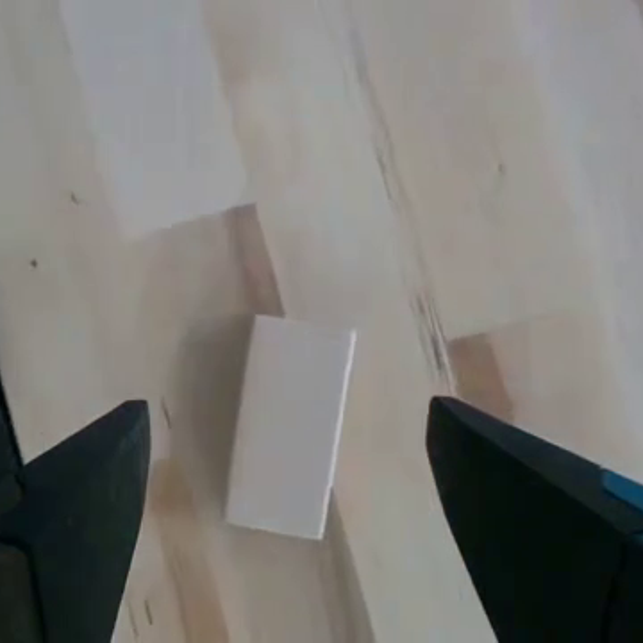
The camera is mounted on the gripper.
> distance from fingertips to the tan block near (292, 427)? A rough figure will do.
It's 2 inches.
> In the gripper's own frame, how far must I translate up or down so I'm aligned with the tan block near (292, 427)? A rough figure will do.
Go 1 inch down.
